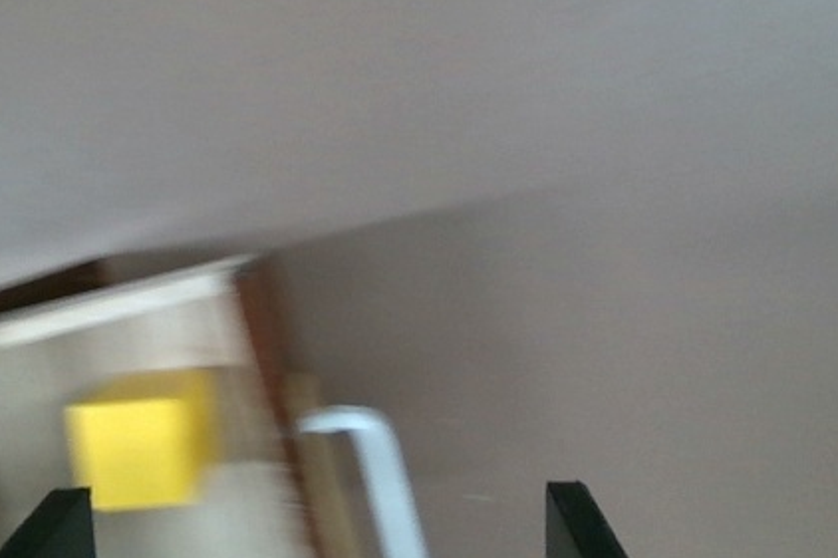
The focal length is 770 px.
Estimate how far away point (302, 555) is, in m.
0.326
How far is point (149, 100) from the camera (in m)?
0.496
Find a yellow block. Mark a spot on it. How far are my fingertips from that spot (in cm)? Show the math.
Where the fingertips would meet: pixel (321, 499), depth ≈ 16.4 cm
Yellow block: pixel (143, 433), depth ≈ 34.4 cm
Ahead = object depth − fingertip depth = 34.4 − 16.4 = 18.0 cm
Right of the fingertips ≈ -9.2 cm
Down from the fingertips ≈ 3.7 cm
Total distance = √(ahead² + right² + down²) = √(18.0² + (-9.2)² + 3.7²) = 20.6 cm
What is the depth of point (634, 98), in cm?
46.5
